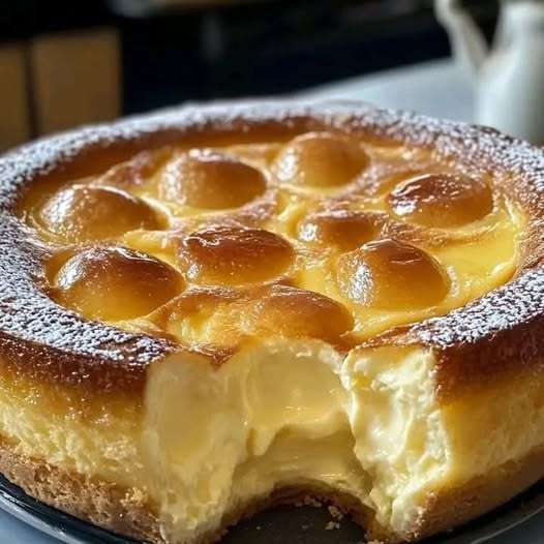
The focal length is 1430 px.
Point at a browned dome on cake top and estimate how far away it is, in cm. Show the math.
Pixel: (115, 283)
Endpoints: (54, 282), (182, 283)
Span in pixels = √((182 - 54)² + (283 - 282)²) = 128 px
True span ≈ 4.8 cm
Distance = focal length × true span / span in pixels = 1430 × 4.8 / 128 = 53.6 cm
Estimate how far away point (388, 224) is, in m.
0.583
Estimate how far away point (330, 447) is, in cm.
53.3
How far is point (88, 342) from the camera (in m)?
0.491
